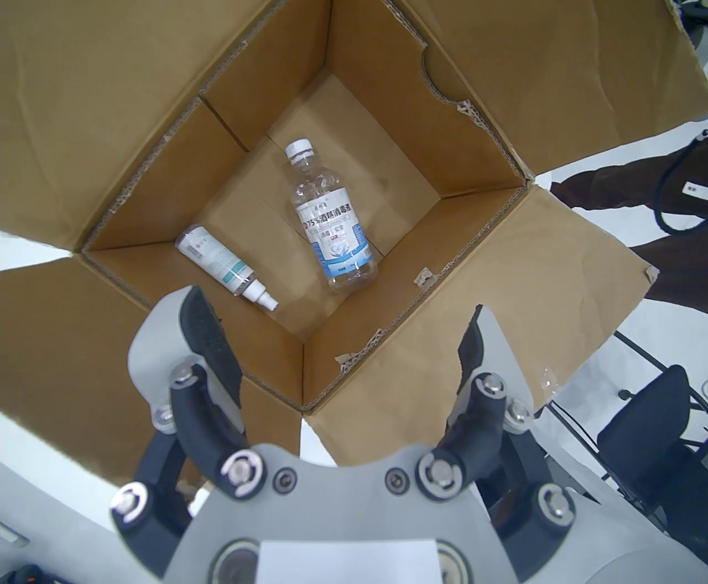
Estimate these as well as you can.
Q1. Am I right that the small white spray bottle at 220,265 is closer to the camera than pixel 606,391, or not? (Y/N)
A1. Y

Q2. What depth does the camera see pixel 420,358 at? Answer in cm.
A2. I'd estimate 23.2 cm.

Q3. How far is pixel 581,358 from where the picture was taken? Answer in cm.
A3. 18.8 cm, roughly.

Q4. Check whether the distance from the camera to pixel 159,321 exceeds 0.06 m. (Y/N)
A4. Y

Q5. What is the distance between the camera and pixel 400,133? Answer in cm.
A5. I'd estimate 31.3 cm.

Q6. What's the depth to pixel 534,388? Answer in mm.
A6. 195 mm.

